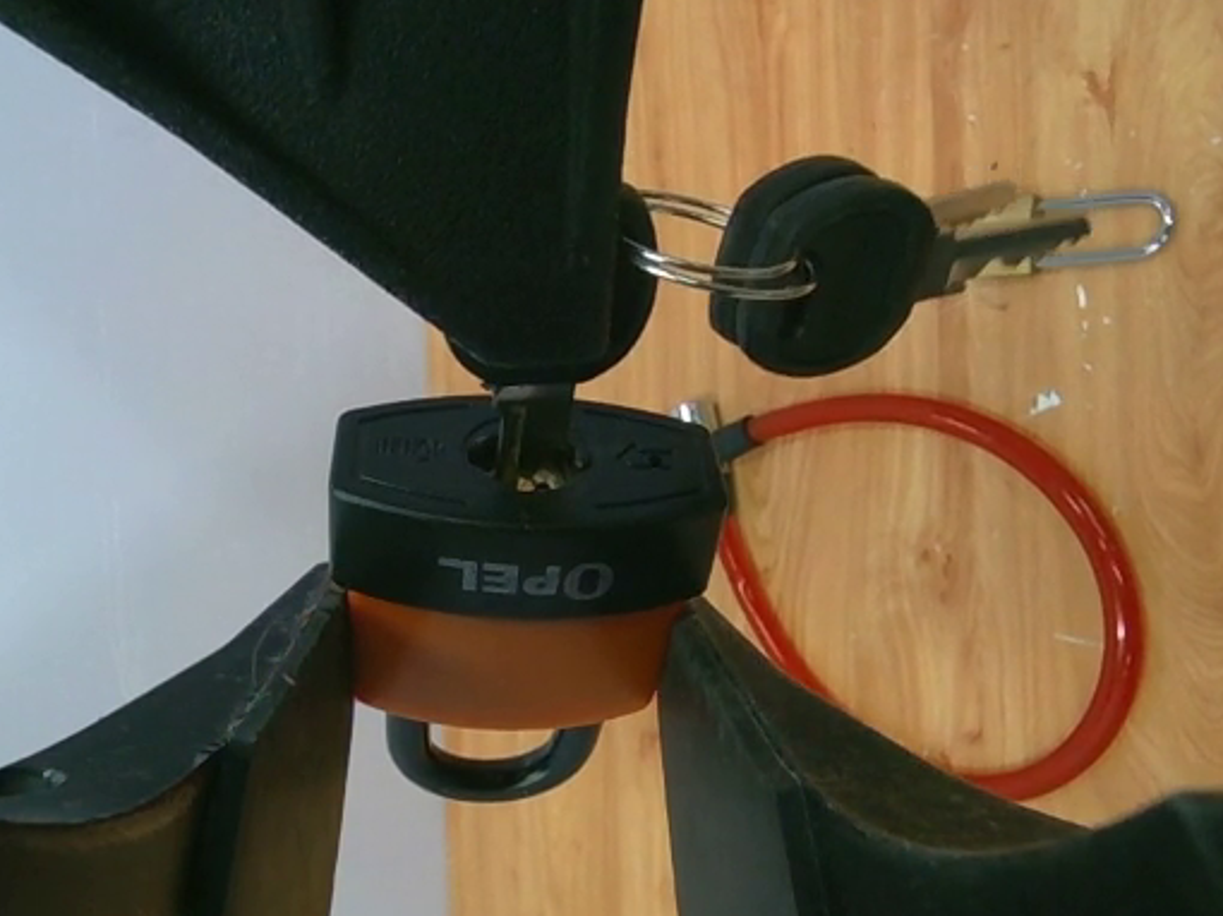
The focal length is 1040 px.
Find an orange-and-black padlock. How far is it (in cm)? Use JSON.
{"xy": [523, 547], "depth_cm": 11.8}
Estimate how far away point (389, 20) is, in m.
0.08
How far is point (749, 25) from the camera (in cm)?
51.3
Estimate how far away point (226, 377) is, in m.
0.71
